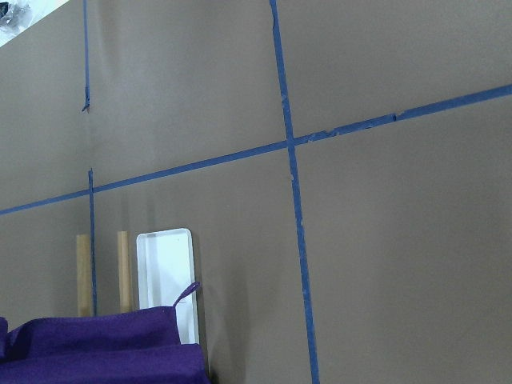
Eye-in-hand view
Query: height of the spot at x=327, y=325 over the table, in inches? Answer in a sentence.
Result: Relative to the table, the height of the spot at x=327, y=325 is 0.0 inches.
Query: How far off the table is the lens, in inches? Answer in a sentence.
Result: The camera is 16.7 inches above the table.
